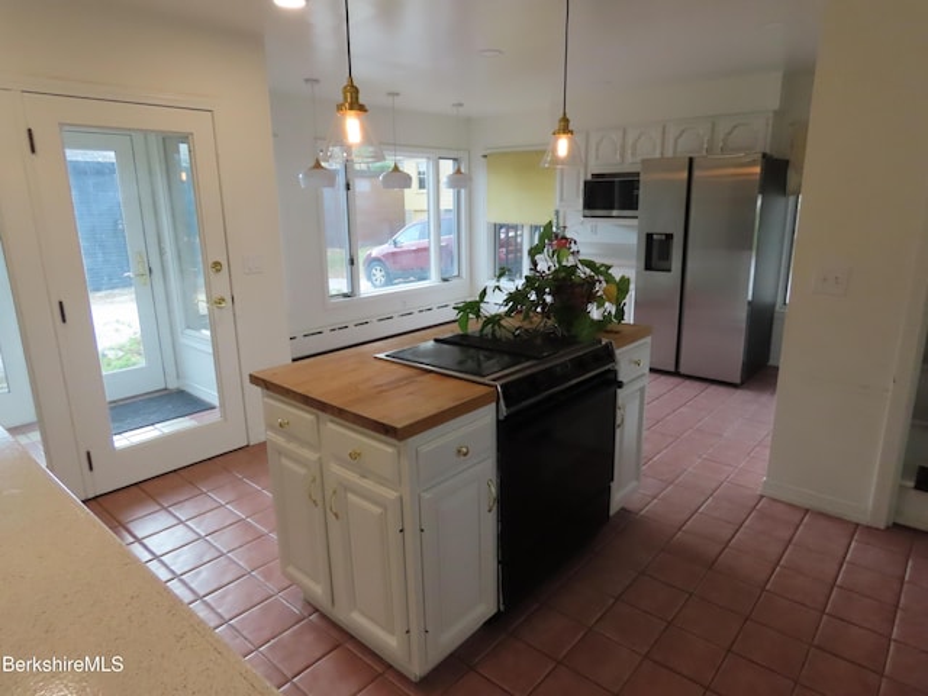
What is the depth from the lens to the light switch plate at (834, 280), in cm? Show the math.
Edge pixels: (814, 280), (850, 280)
Real size across the line of sight ≈ 16.1 cm
Size in the image = 850 - 814 = 36 px
Focal length ≈ 580 px
Distance = focal length * real size / size in the image = 580 * 16.1 / 36 = 259.4 cm
